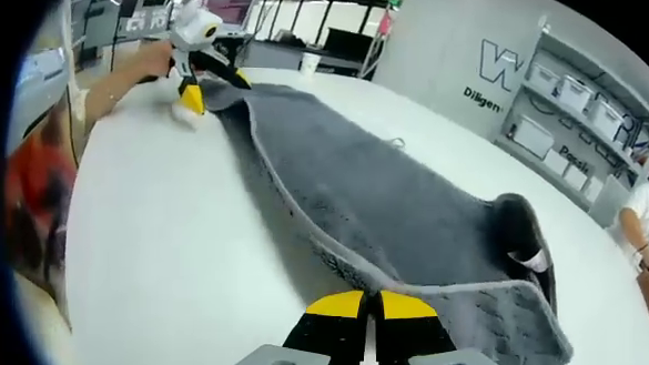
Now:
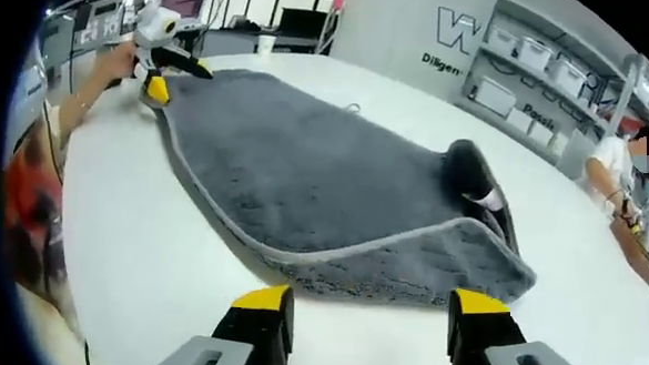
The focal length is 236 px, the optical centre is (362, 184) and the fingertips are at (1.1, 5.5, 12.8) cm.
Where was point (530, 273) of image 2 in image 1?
[568, 349]
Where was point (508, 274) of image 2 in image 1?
[548, 347]
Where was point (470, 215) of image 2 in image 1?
[517, 276]
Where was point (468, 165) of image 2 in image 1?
[517, 222]
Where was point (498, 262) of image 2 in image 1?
[543, 332]
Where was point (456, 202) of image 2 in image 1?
[500, 258]
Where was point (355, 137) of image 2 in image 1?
[400, 174]
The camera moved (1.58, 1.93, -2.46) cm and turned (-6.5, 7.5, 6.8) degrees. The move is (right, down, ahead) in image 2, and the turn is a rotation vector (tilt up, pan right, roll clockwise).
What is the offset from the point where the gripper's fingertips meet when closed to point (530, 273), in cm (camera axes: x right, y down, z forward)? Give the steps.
In image 1: (568, 349)
Lens distortion: too large to triangulate
Depth by eye ≈ 17.7 cm
Right of the camera ≈ 16.7 cm
Down from the camera ≈ 8.9 cm
From the fingertips = (right, down, depth) - fingertips = (16.7, 8.9, 17.7) - (1.1, 5.5, 12.8) = (15.6, 3.4, 4.9) cm
Between the fingers? no
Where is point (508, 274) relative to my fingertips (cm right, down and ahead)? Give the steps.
In image 1: (548, 347)
Lens distortion: too large to triangulate
Depth by eye ≈ 17.7 cm
Right of the camera ≈ 13.7 cm
Down from the camera ≈ 8.4 cm
From the fingertips = (right, down, depth) - fingertips = (13.7, 8.4, 17.7) - (1.1, 5.5, 12.8) = (12.6, 2.9, 4.9) cm
Between the fingers? no
